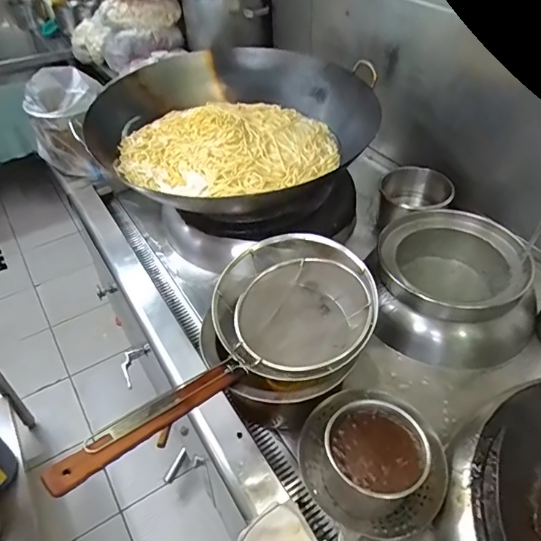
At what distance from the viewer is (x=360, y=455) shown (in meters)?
0.717

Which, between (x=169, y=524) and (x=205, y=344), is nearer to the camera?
(x=205, y=344)

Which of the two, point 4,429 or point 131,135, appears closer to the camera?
point 131,135

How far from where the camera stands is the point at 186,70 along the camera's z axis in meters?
1.282

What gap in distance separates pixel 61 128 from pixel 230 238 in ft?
2.233

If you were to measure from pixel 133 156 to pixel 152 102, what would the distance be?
7.50 inches

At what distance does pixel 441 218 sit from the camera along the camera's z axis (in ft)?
3.545

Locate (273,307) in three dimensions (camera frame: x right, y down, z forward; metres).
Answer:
(0.005, 0.071, 0.884)

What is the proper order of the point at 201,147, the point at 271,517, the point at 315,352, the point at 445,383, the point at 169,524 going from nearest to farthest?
the point at 271,517 → the point at 315,352 → the point at 445,383 → the point at 201,147 → the point at 169,524

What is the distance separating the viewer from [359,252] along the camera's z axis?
4.310ft

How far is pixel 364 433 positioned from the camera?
2.424 feet

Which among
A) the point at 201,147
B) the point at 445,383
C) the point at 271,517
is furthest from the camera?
the point at 201,147

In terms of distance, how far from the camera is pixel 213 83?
54.29 inches

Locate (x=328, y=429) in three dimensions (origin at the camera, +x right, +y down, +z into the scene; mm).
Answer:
(92, 252, 727)

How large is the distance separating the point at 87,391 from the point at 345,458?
5.063ft

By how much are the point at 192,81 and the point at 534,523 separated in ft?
4.094

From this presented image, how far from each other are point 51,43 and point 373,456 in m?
2.457

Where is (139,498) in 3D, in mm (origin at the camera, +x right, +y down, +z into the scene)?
(-435, 757, 1525)

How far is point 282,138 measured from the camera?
1231mm

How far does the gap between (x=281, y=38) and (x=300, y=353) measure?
1473 mm

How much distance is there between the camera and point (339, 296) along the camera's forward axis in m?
0.884

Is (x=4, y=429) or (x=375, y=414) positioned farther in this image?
(x=4, y=429)

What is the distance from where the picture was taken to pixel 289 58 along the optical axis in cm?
127.7
